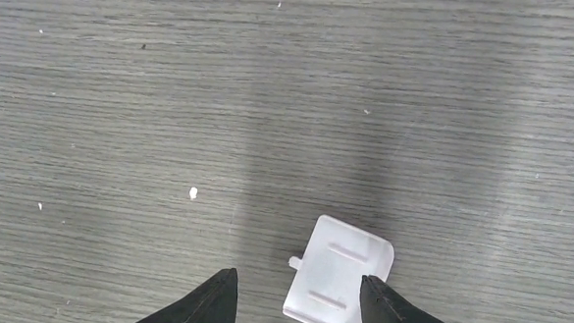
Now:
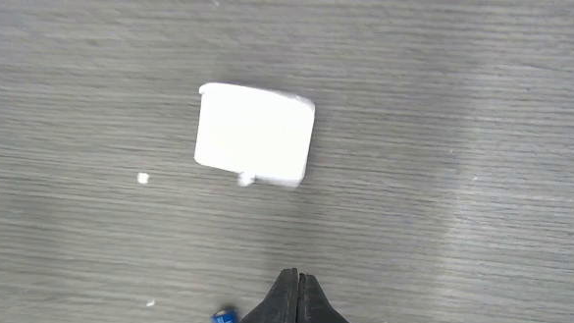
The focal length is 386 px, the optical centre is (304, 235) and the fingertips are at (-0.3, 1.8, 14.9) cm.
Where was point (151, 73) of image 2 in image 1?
[206, 81]
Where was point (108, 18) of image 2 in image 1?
[161, 19]
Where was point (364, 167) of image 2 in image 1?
[436, 191]
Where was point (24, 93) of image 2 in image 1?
[71, 100]
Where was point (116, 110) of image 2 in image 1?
[166, 119]
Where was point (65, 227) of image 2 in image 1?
[111, 240]
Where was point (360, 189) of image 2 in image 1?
[429, 215]
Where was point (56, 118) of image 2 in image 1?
[103, 126]
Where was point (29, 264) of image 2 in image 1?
[75, 275]
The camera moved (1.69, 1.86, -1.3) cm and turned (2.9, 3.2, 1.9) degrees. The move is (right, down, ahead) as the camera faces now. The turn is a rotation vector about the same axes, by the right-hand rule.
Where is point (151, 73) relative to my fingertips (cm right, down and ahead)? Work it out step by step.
Same point in image 1: (206, 81)
Lens distortion: small
With the camera's turn undone = (206, 81) rotated by (-2.9, -3.2, -1.9) degrees = (180, 105)
Parallax in y = 105 − 73 = 32 px
Pixels from centre = 105 − 235 = -130 px
Depth = (focal length × move down − pixels from centre × move ahead) ÷ parallax = (386 × 1.86 − (-130) × (-1.3)) ÷ 32 = (717.96 − 169) ÷ 32 = 548.96 ÷ 32 = 17.2 cm
Right of the camera = (x − centre x) × depth ÷ focal length = (151 − 304) × 17.2 ÷ 386 = -6.8 cm
Down from the camera = (y − centre y) × depth ÷ focal length = (73 − 235) × 17.2 ÷ 386 = -7.2 cm
From the fingertips = (right, down, depth) − fingertips = (-6.8, -7.2, 17.2) − (-0.3, 1.8, 14.9) = (-6.5, -9.0, 2.3) cm
Would closing now pinch that exact spot? no
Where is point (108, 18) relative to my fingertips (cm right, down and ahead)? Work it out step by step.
Same point in image 1: (161, 19)
Lens distortion: small
With the camera's turn undone = (161, 19) rotated by (-2.9, -3.2, -1.9) degrees = (133, 45)
Parallax in y = 45 − 18 = 27 px
Pixels from centre = 45 − 235 = -190 px
Depth = (focal length × move down − pixels from centre × move ahead) ÷ parallax = (386 × 1.86 − (-190) × (-1.3)) ÷ 27 = (717.96 − 247) ÷ 27 = 470.96 ÷ 27 = 17.4 cm
Right of the camera ≈ -9.0 cm
Down from the camera ≈ -9.9 cm
From the fingertips = (right, down, depth) − fingertips = (-9.0, -9.9, 17.4) − (-0.3, 1.8, 14.9) = (-8.7, -11.7, 2.5) cm
Would closing now pinch that exact spot? no
